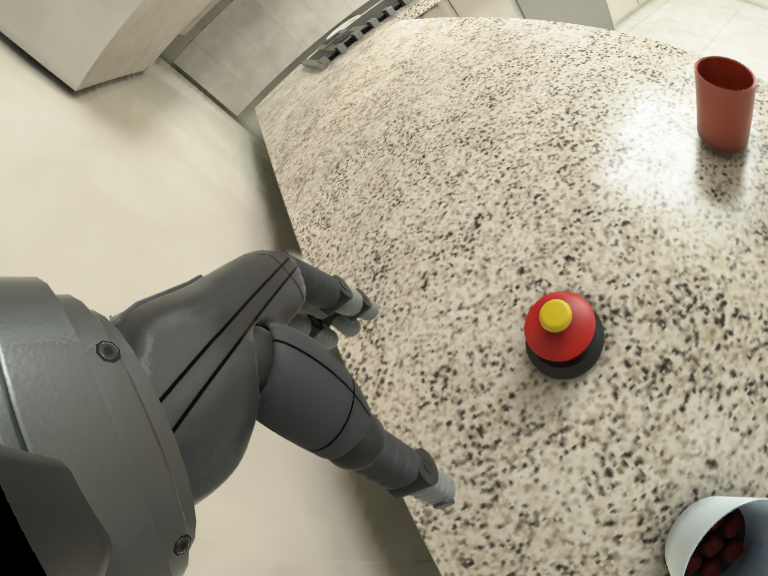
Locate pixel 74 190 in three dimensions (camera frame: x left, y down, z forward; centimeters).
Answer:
(53.8, -16.9, 41.8)

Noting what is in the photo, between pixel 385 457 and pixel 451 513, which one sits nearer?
pixel 385 457

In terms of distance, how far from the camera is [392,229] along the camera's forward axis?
529 millimetres

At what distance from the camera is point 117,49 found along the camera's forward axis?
587mm

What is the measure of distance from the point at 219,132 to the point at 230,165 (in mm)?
406

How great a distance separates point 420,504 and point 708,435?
0.926ft

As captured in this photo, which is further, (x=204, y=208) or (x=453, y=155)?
(x=204, y=208)

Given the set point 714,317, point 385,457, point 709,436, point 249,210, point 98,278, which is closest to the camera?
point 385,457

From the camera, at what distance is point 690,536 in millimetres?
113

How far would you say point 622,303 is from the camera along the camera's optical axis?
0.282 meters

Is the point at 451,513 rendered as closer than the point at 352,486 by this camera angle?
Yes

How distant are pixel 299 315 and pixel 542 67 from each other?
2.081ft

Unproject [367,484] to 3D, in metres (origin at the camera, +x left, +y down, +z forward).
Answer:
(0.030, 0.360, 0.567)

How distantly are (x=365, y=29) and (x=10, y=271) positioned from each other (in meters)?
1.631

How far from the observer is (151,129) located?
2.764 feet

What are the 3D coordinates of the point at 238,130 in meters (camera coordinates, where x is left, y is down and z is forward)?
(0.920, -0.996, 1.913)

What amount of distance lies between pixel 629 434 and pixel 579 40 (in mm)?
683

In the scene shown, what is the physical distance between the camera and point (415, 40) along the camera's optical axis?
914 millimetres

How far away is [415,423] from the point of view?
14.06 inches

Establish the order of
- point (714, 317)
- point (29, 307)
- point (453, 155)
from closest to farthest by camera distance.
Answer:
point (29, 307), point (714, 317), point (453, 155)

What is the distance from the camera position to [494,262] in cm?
39.4

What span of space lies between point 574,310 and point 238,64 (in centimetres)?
235.6

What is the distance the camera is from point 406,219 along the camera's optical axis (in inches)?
20.50
